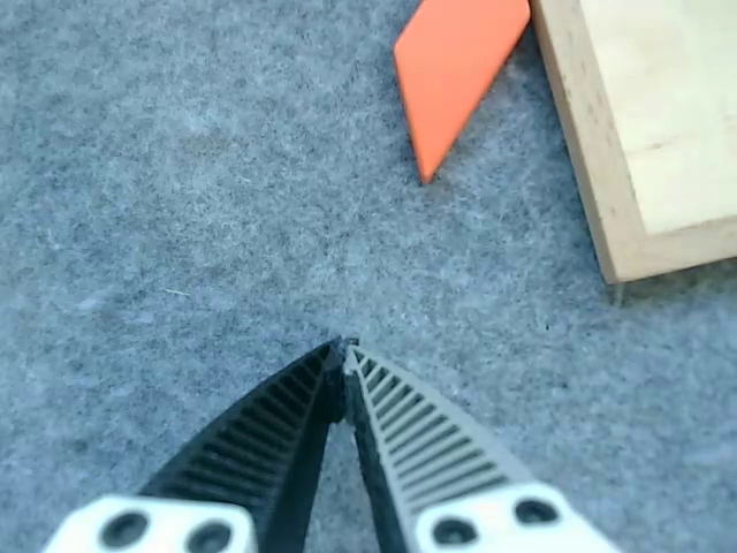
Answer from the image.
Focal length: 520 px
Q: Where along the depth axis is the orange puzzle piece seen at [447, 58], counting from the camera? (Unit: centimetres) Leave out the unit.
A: 12.6
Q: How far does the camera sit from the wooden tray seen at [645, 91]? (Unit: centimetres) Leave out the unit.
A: 12.7
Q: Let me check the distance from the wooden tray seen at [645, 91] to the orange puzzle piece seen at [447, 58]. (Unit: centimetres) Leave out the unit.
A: 4.9
